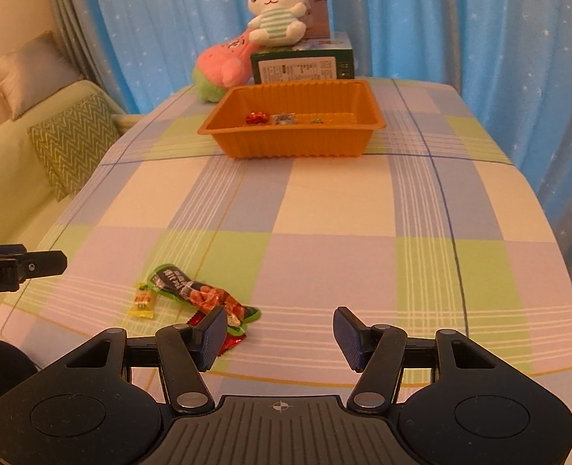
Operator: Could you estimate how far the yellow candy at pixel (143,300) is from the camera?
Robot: Maybe 11.8 in.
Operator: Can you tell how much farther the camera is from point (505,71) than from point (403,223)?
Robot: It's 9.8 in deeper.
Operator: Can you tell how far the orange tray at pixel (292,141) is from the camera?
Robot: The camera is 16.9 in from the orange tray at pixel (292,141).
